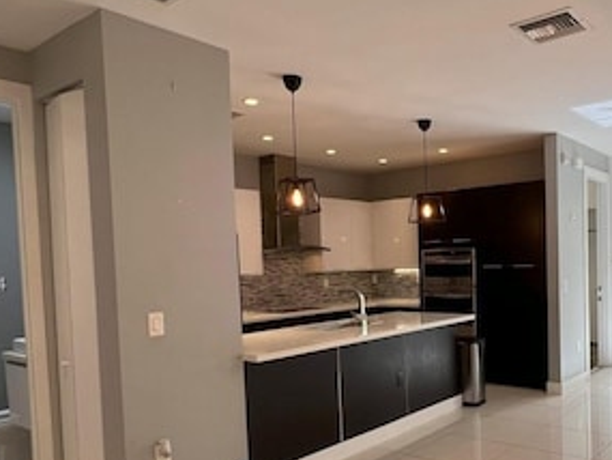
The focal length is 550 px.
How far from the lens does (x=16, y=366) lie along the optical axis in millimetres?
4313

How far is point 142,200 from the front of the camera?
3.19 m

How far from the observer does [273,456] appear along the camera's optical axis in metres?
3.60

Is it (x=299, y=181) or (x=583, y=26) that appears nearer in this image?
(x=583, y=26)

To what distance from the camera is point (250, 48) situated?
3621mm

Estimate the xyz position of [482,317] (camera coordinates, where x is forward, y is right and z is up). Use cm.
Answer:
(614, 213, -105)

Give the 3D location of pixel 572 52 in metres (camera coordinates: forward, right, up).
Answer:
(3.40, 1.75, 1.14)

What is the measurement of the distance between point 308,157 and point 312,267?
1.39 meters

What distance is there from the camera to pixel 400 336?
180 inches

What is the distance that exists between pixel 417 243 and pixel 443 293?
2.56ft

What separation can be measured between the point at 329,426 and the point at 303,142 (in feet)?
11.0

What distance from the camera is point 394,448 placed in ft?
13.6

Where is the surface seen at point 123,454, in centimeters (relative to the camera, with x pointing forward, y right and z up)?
(302, -91, -120)

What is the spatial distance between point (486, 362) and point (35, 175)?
15.3ft

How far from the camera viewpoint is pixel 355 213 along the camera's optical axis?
744 centimetres

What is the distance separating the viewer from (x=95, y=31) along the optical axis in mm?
3189

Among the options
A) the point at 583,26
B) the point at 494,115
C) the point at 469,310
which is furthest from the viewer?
the point at 469,310

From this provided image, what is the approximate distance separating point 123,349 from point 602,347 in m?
6.21

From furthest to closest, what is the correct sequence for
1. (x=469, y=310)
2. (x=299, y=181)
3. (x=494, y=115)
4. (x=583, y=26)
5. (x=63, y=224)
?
(x=469, y=310) → (x=494, y=115) → (x=299, y=181) → (x=63, y=224) → (x=583, y=26)

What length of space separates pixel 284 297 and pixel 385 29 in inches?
172

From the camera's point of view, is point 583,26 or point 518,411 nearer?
point 583,26

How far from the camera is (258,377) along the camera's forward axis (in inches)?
141

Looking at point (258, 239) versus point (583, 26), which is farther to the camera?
point (258, 239)
